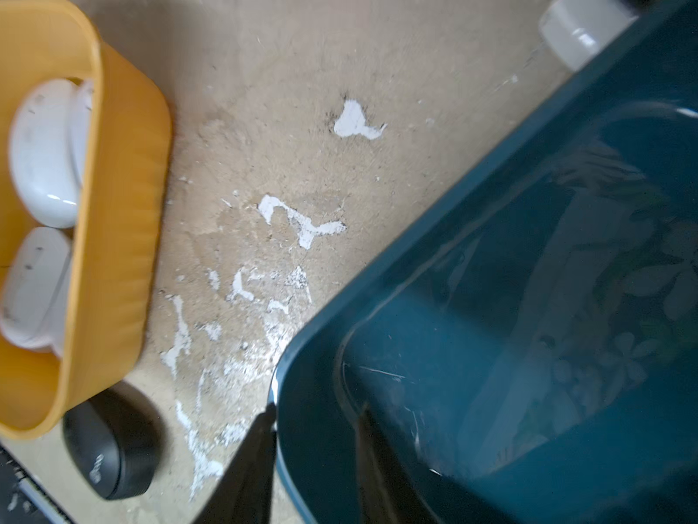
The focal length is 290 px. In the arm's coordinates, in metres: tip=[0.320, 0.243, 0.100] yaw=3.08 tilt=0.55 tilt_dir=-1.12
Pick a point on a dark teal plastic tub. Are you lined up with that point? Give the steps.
Dark teal plastic tub: pixel (528, 339)
Spot straight below the gripper: (354, 354)
Gap right in the picture ~ 0.090 m
Gap up in the picture ~ 0.016 m
Picture right, in the arm's axes = (cos(yaw), sin(yaw)) = (cos(3.08), sin(3.08)) = (-0.998, 0.062)
Picture up, in the arm's axes = (-sin(yaw), cos(yaw)) = (-0.062, -0.998)
Move = gap right * picture right + gap up * picture up = 0.090 * (-0.998, 0.062) + 0.016 * (-0.062, -0.998) = (-0.091, -0.010) m
New position = tip + move = (0.320, 0.243) + (-0.091, -0.010) = (0.229, 0.233) m
Length of the move = sqrt((-0.091)**2 + (-0.010)**2) = 0.092 m
Lined up (within 0.02 m)? 0.092 >= 0.02, so no
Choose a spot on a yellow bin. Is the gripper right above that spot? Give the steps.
Yellow bin: pixel (7, 46)
Spot straight below the gripper: (354, 354)
Gap right in the picture ~ -0.243 m
Gap up in the picture ~ 0.192 m
Picture right, in the arm's axes = (cos(yaw), sin(yaw)) = (cos(3.08), sin(3.08)) = (-0.998, 0.062)
Picture up, in the arm's axes = (-sin(yaw), cos(yaw)) = (-0.062, -0.998)
Move = gap right * picture right + gap up * picture up = -0.243 * (-0.998, 0.062) + 0.192 * (-0.062, -0.998) = (0.231, -0.207) m
New position = tip + move = (0.320, 0.243) + (0.231, -0.207) = (0.551, 0.036) m
Length of the move = sqrt(0.231**2 + (-0.207)**2) = 0.310 m
Lined up (within 0.02 m)? 0.310 >= 0.02, so no
